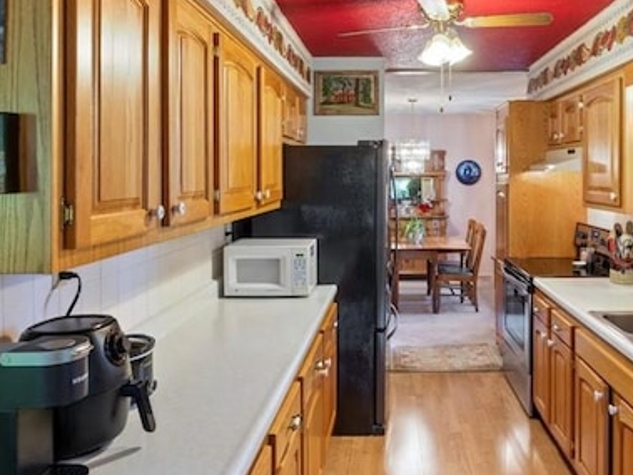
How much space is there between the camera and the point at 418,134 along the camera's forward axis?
8.02 metres

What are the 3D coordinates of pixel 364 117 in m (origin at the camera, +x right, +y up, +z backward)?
(0.39, 0.95, -4.23)

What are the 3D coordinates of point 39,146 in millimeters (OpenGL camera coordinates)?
(-533, 183, -1141)

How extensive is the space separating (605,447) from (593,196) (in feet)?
4.84

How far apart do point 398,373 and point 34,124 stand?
3.68m

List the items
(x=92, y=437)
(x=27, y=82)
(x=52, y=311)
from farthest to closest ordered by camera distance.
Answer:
(x=52, y=311) → (x=92, y=437) → (x=27, y=82)

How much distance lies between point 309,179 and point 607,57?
6.04 ft

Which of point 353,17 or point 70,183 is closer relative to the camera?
point 70,183

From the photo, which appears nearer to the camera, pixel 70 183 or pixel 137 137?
pixel 70 183

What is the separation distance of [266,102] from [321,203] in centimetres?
70

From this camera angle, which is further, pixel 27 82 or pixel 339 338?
pixel 339 338

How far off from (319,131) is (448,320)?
2653mm

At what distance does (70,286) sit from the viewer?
1761 mm

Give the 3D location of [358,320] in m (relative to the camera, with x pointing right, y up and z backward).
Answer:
(0.26, -0.49, -3.31)

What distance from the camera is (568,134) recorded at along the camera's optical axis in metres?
3.51

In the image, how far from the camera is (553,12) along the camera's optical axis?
2.80 metres

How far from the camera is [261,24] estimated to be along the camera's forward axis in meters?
2.69

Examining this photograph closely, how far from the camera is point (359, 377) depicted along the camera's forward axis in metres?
3.33

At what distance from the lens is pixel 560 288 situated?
2.97 m

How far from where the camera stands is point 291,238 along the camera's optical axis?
328 centimetres

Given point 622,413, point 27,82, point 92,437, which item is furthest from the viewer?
point 622,413

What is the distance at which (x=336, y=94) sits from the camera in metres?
4.26

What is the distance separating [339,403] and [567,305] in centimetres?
147
